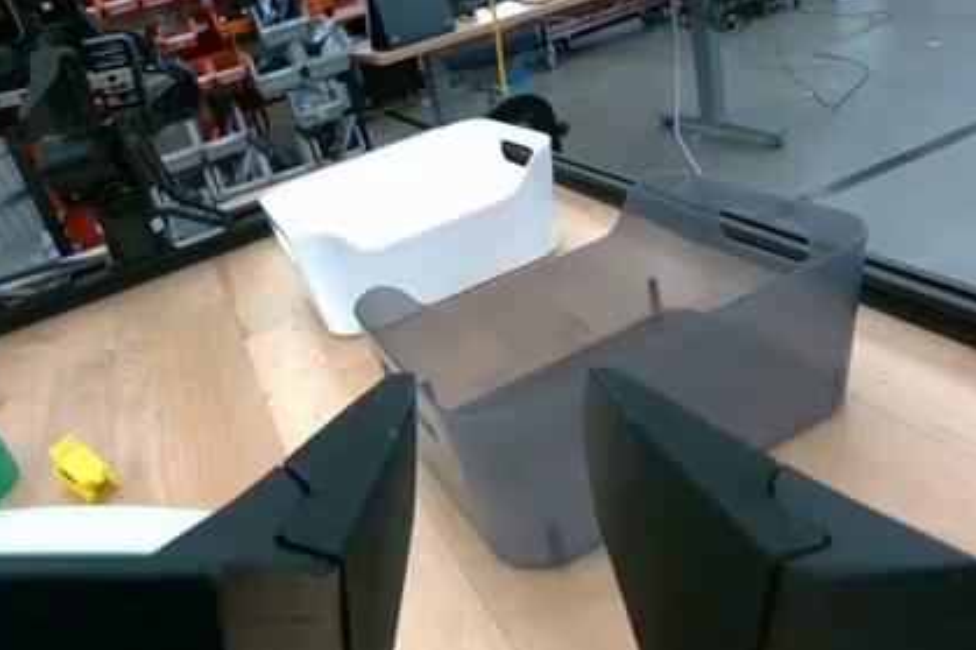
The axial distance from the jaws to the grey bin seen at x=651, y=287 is 0.303 metres.
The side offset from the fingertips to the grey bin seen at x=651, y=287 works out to 0.118 metres to the right.
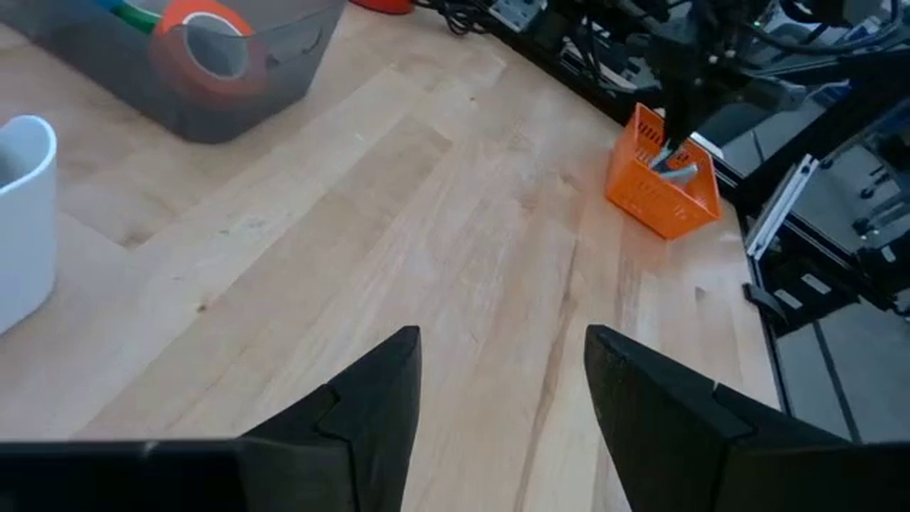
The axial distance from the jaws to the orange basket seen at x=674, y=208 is 0.356 metres.
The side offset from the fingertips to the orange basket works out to 0.206 metres to the right.
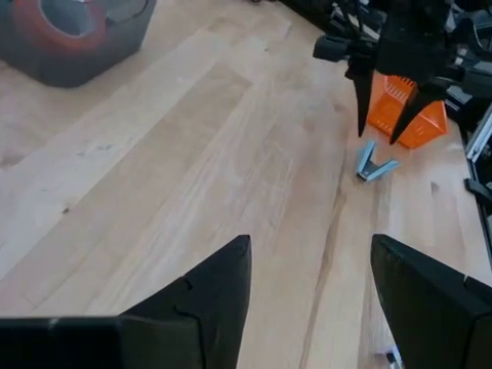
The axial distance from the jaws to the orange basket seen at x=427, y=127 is 0.360 metres.
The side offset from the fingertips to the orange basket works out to 0.193 metres to the right.
